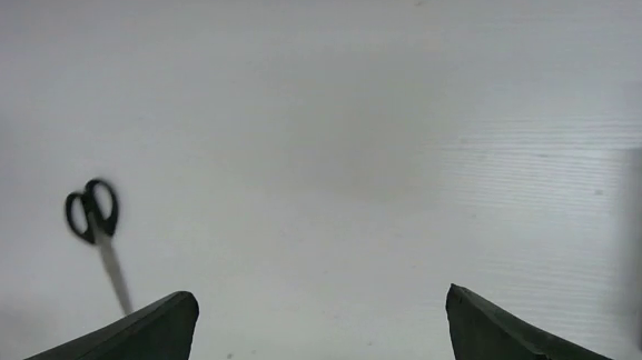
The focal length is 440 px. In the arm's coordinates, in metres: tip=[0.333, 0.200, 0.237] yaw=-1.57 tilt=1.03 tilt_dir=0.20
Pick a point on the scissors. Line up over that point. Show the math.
Scissors: at (100, 228)
Spot straight below the gripper: (412, 298)
Offset right in the image ≈ -0.306 m
Offset up in the image ≈ 0.071 m
Image right, in the arm's axes = (cos(yaw), sin(yaw)) = (cos(-1.57), sin(-1.57)) = (0.001, -1.000)
Image up, in the arm's axes = (-sin(yaw), cos(yaw)) = (1.000, 0.001)
Move = offset right × image right + offset up × image up = -0.306 × (0.001, -1.000) + 0.071 × (1.000, 0.001) = (0.071, 0.306) m
Target = tip + move = (0.333, 0.200) + (0.071, 0.306) = (0.404, 0.506) m
Length of the move = √(0.071² + 0.306²) = 0.314 m
Lined up to begin with (within 0.02 m)? 0.314 ≥ 0.02, so no
